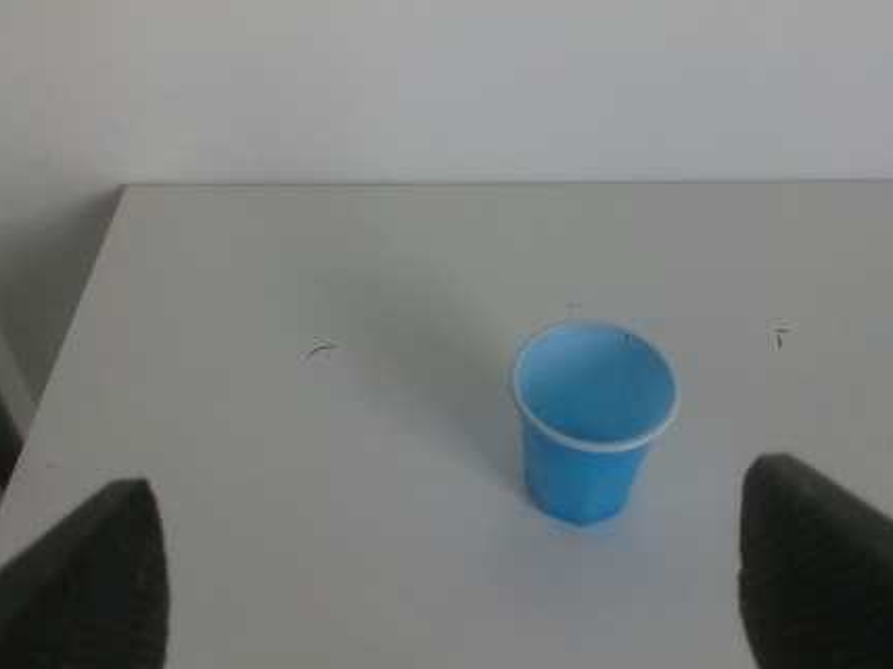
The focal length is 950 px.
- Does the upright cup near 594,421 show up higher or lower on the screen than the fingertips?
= higher
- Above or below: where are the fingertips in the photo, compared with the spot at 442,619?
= above
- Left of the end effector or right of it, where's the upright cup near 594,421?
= right
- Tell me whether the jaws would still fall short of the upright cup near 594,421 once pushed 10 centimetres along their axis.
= yes
